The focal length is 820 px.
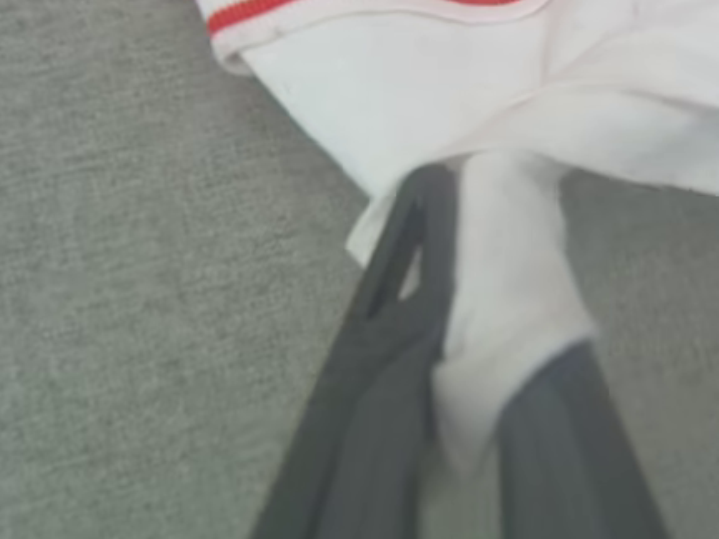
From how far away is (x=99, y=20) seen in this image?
176 millimetres

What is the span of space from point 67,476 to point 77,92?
2.89 inches

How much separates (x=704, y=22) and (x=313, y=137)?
0.250ft

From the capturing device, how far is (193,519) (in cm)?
16.0

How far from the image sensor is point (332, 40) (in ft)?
0.507

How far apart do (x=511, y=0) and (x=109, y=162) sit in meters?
0.086

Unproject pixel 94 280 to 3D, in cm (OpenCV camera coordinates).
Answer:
(-4.9, 0.1, 16.5)

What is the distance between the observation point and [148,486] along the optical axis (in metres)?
0.161

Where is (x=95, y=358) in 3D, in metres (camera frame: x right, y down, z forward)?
(-0.047, 0.015, 0.163)

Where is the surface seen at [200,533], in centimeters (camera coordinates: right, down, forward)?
(-2.7, 4.6, 16.0)

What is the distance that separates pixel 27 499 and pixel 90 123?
0.070 metres

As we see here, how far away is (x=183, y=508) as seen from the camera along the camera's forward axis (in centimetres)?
16.0

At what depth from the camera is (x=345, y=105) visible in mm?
152

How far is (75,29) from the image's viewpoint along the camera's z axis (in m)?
0.176

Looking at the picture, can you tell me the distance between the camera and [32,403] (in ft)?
0.534

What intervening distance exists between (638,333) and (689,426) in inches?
0.82

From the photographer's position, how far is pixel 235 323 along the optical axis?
16.4 centimetres

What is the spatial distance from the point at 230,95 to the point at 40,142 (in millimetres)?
37
